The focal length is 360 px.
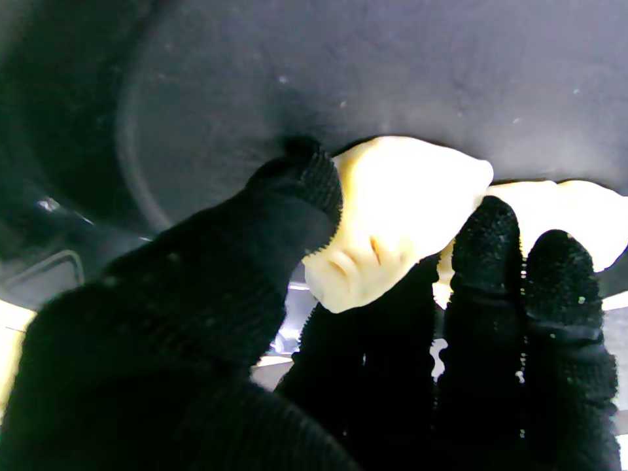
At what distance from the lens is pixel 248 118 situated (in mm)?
85

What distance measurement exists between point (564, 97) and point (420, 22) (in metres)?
0.047

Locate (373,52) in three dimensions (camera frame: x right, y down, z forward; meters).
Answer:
(0.012, -0.037, 0.072)

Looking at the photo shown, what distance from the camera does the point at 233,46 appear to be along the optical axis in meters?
0.069

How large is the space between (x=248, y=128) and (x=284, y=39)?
2.4 centimetres

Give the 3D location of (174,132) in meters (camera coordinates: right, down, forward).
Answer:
(-0.032, -0.024, 0.087)

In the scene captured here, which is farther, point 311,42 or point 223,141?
point 223,141

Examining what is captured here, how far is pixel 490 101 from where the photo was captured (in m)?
0.085

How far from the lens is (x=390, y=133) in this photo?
0.305 ft

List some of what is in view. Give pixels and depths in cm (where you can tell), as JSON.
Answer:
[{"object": "pale dumpling", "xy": [390, 216]}, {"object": "pan floor", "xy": [419, 79], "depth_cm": 7.8}]

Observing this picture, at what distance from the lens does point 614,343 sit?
384 millimetres

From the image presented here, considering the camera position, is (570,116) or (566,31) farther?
(570,116)

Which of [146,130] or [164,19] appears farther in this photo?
[146,130]

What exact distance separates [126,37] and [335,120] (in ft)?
0.144

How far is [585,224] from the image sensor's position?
124 mm

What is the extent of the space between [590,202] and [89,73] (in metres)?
0.154

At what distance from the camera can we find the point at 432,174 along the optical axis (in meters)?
0.100

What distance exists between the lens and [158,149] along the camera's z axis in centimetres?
9.1
